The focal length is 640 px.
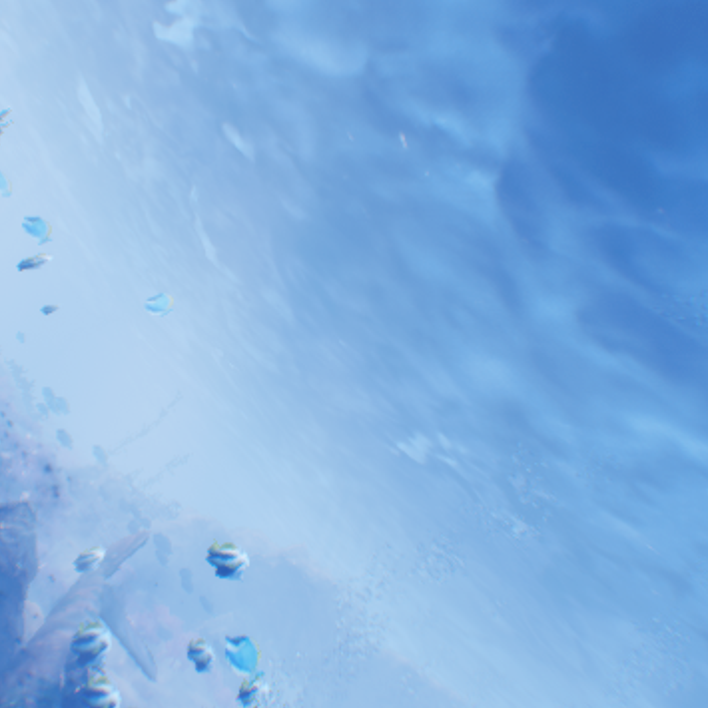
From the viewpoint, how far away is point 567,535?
19.8m

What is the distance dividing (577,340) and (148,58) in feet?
54.9

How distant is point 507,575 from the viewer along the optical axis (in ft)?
82.1

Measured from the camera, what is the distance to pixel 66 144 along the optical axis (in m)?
36.3

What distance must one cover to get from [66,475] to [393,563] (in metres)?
18.1

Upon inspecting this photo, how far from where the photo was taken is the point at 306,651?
96.9 feet

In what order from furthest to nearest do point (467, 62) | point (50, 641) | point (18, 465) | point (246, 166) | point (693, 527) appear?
1. point (18, 465)
2. point (246, 166)
3. point (693, 527)
4. point (467, 62)
5. point (50, 641)

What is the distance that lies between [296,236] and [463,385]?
23.4ft

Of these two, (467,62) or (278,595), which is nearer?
(467,62)

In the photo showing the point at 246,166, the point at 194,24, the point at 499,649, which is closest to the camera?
the point at 194,24

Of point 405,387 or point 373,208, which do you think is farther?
point 405,387

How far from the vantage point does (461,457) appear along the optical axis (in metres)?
21.8

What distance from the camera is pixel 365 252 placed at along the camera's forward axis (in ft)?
59.7

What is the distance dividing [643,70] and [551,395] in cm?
821

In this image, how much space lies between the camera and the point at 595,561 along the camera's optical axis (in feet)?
64.0

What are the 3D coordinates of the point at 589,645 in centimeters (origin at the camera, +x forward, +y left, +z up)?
(2336, -748, -952)

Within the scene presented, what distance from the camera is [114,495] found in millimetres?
26842

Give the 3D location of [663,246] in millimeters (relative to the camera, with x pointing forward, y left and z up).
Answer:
(11239, -4903, 1804)

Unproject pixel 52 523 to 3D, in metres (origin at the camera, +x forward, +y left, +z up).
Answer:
(22.44, 11.13, -6.22)

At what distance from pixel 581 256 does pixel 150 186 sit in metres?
22.4

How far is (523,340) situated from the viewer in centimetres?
1550

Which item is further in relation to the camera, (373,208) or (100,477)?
(100,477)

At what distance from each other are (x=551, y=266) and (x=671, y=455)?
4.66 metres
